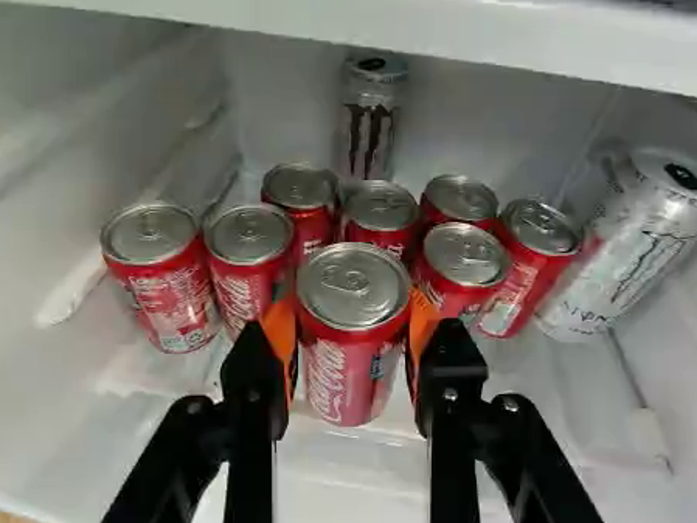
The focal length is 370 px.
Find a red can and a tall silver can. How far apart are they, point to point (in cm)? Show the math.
Red can: at (152, 245), depth ≈ 21.1 cm
Tall silver can: at (663, 202), depth ≈ 21.4 cm
Difference in the image plane ≈ 29.6 cm
Depth difference = 21.4 − 21.1 = 0.3 cm
Straight-line distance = √(difference in the image plane² + depth difference²) = √(29.6² + 0.3²) = 29.6 cm
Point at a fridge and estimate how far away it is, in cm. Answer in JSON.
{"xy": [65, 55], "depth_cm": 18.3}
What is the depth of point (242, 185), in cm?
42.4
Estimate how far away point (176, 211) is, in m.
0.231
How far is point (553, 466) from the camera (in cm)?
10.1
